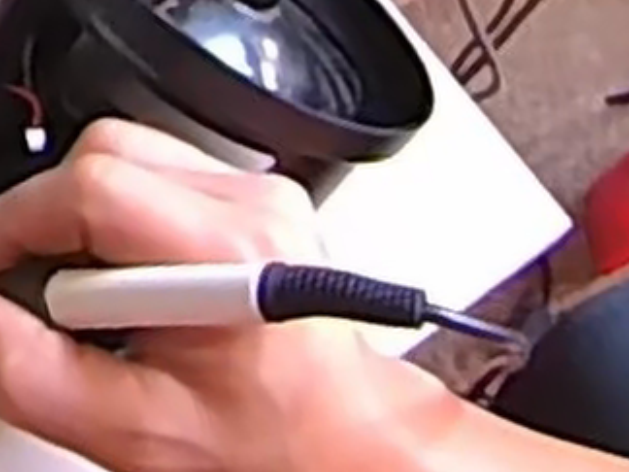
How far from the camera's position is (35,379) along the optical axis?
34.8 cm

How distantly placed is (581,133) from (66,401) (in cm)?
70.9

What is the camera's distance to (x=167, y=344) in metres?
0.36

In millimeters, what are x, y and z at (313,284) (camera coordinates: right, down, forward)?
(0, 10, 330)

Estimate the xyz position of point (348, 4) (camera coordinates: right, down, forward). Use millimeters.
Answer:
(10, -74, 500)

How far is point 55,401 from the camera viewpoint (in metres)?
0.35

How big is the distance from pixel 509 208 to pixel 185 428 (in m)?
0.20

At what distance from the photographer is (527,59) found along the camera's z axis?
102.1cm

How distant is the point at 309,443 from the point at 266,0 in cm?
13.8

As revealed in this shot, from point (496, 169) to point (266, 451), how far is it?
0.630ft

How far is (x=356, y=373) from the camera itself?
0.38 metres

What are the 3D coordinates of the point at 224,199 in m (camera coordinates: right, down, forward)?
(-0.021, -0.009, 0.361)

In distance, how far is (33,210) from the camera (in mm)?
354

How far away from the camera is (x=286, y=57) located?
46.1 centimetres

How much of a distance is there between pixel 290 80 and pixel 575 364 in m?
0.14

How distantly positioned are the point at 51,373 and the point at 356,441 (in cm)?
8.0

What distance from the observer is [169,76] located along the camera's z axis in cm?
41.1

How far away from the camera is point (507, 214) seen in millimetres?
529
